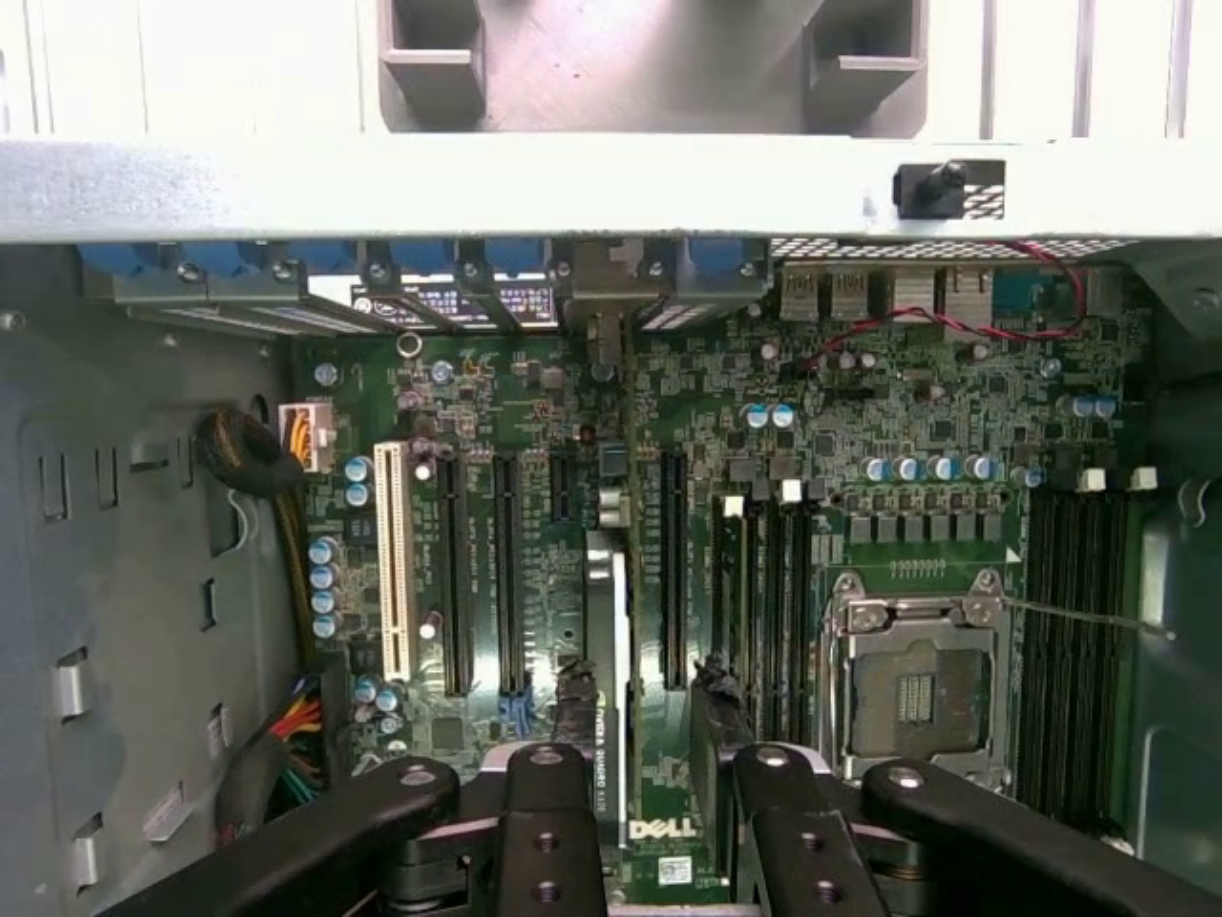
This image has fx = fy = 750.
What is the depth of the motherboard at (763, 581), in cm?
28.8
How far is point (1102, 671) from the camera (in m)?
0.295
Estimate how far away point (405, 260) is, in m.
0.155
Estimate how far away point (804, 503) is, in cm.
27.0
